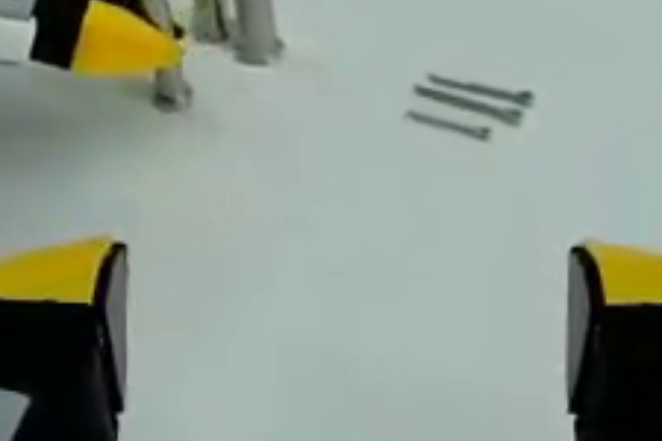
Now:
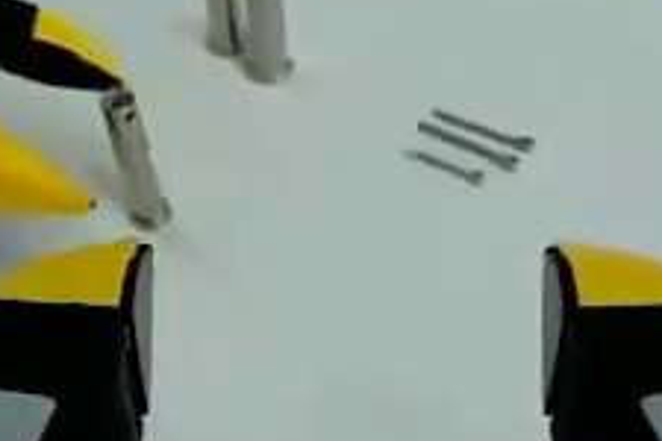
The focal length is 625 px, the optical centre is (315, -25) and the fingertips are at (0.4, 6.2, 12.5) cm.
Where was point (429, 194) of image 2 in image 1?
[430, 155]
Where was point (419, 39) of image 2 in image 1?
[404, 11]
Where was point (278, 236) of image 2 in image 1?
[283, 209]
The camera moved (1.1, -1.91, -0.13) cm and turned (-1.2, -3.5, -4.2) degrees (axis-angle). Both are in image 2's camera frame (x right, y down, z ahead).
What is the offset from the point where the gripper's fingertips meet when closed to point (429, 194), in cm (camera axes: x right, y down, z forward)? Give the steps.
Match in image 1: (430, 155)
Lens distortion: too large to triangulate
Depth ≈ 24.8 cm
Right of the camera ≈ 4.8 cm
Down from the camera ≈ 9.2 cm
Offset = (right, down, depth) − fingertips = (4.8, 9.2, 24.8) − (0.4, 6.2, 12.5) = (4.4, 3.0, 12.3) cm
Would closing now pinch that exact spot? no
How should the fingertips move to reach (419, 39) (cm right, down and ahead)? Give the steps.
Match in image 1: (404, 11)
Lens distortion: small
Corrected for the turn = (404, 11) rotated by (1.2, 3.5, 4.2) degrees = (441, 6)
Shift in y = 6 − 39 = -33 px
Pixels from centre = 6 − (-25) = 31 px
Depth = (focal length × move down − pixels from centre × move ahead) ÷ shift = (625 × (-1.91) − 31 × (-0.13)) ÷ (-33) = (-1193.75 − (-4.03)) ÷ (-33) = -1189.72 ÷ (-33) = 36.1 cm
Right of the camera = (x − centre x) × depth ÷ focal length = (419 − 315) × 36.1 ÷ 625 = 6.0 cm
Down from the camera = (y − centre y) × depth ÷ focal length = (39 − (-25)) × 36.1 ÷ 625 = 3.7 cm
Offset = (right, down, depth) − fingertips = (6.0, 3.7, 36.1) − (0.4, 6.2, 12.5) = (5.6, -2.5, 23.6) cm
Would closing now pinch that exact spot? no
